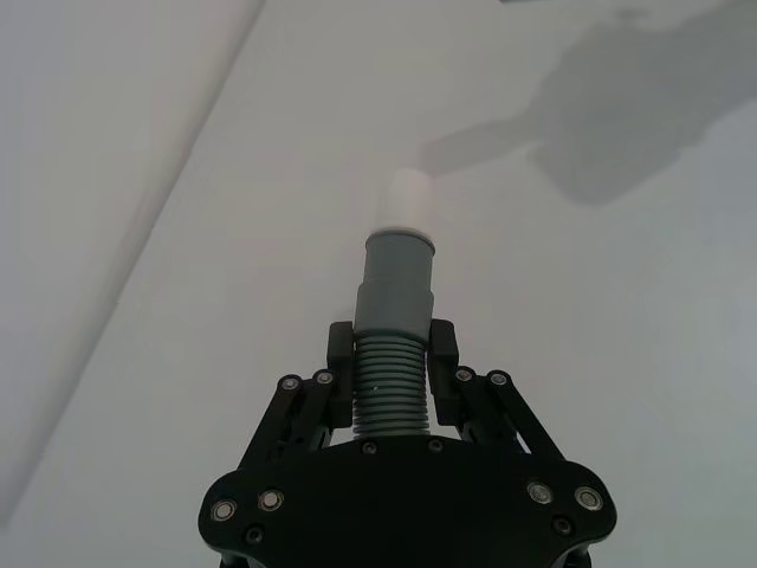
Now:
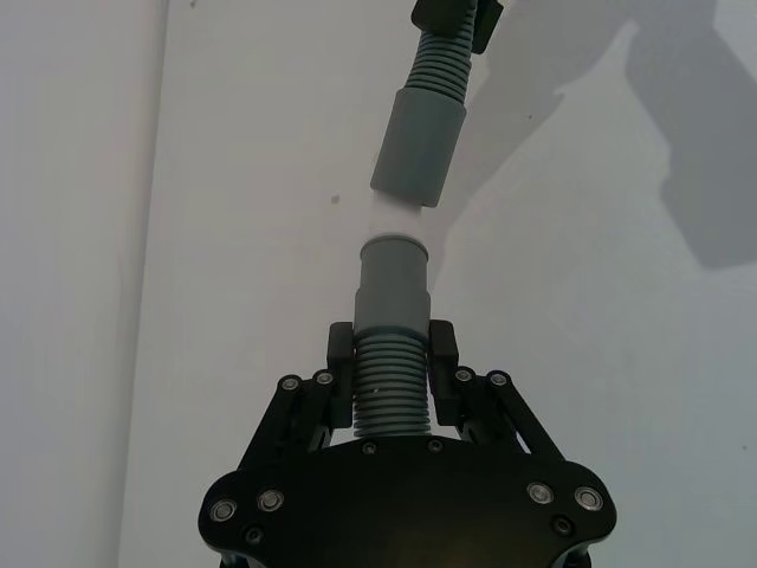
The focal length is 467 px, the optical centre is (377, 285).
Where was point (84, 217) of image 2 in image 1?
[143, 138]
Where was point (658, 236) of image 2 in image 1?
[722, 331]
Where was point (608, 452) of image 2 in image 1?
[620, 534]
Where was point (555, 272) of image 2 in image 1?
[606, 335]
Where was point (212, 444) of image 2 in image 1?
[200, 397]
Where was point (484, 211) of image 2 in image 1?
[548, 254]
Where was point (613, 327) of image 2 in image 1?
[654, 407]
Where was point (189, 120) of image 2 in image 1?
[276, 82]
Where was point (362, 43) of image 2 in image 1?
[467, 64]
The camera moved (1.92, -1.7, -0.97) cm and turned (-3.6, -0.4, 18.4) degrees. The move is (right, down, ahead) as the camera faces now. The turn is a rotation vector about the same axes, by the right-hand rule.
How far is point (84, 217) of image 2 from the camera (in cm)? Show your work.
In image 1: (143, 138)
Lens distortion: small
Corrected for the turn = (143, 138) rotated by (3.6, 0.4, -18.4) degrees = (104, 189)
Shift in y = 189 - 217 = -28 px
Pixels from centre = 189 - 285 = -96 px
Depth = (focal length × move down - pixels from centre × move ahead) / shift = (467 × (-1.7) - (-96) × (-0.97)) / (-28) = (-793.9 - 93.12) / (-28) = -887.02 / (-28) = 31.7 cm
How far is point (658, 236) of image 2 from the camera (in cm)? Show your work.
In image 1: (722, 331)
Lens distortion: small
Corrected for the turn = (722, 331) rotated by (3.6, 0.4, -18.4) degrees = (720, 190)
Shift in x = 720 - 658 = 62 px
Pixels from centre = 720 - 377 = 343 px
Depth = (focal length × move right - pixels from centre × move ahead) / shift = (467 × 1.92 - 343 × (-0.97)) / 62 = (896.64 - (-332.71)) / 62 = 1229.35 / 62 = 19.8 cm
